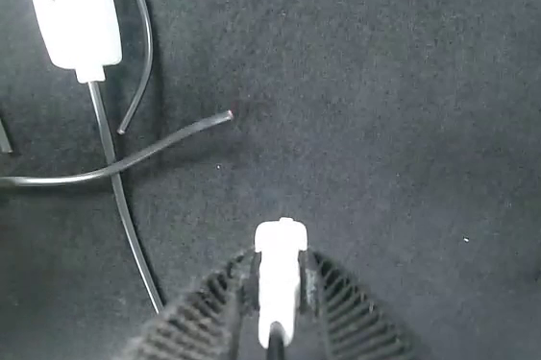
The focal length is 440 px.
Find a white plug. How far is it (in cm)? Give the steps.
Position in the image: (75, 8)
Edge pixels: (42, 34), (116, 19)
Apparent span = sqrt((116 - 42)**2 + (34 - 19)**2) = 76 px
Real span ~ 3.3 cm
Distance from the camera = focal length * real span / apparent span = 440 * 3.3 / 76 = 19.1 cm
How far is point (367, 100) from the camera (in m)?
0.23
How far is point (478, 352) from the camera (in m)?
0.26
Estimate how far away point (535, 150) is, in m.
0.24
